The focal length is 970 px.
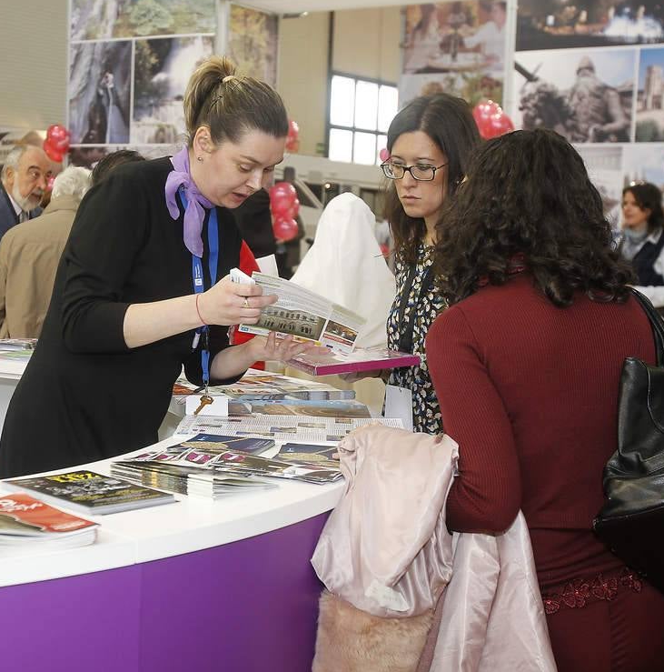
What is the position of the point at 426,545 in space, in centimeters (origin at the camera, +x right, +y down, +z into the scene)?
(16, 36, 166)

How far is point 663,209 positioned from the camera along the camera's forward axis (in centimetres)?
495

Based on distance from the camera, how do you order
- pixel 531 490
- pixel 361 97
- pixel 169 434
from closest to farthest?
pixel 531 490
pixel 169 434
pixel 361 97

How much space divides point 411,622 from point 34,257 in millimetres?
3303

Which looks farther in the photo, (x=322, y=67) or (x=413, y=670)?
(x=322, y=67)

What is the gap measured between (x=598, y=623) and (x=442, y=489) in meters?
0.35

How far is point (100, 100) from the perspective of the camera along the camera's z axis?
7079mm

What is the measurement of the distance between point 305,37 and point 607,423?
11.5m

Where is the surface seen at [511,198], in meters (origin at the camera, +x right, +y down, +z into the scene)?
(0.30, -0.23, 1.63)

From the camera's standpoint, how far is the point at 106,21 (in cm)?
707

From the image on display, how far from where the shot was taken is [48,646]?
1.37 m

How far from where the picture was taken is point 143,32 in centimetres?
689

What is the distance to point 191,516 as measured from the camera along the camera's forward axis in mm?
1575

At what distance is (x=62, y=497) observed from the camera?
1575mm

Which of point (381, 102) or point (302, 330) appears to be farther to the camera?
point (381, 102)

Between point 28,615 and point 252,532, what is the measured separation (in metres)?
0.41

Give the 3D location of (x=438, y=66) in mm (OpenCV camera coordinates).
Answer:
(1463, -3702, 13332)

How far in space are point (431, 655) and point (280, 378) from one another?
1614 millimetres

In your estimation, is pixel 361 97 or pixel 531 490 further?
pixel 361 97

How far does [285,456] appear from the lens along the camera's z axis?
2.05 meters

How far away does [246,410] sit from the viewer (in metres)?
2.58

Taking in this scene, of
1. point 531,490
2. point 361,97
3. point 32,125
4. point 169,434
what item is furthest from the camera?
point 361,97

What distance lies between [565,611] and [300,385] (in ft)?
5.09
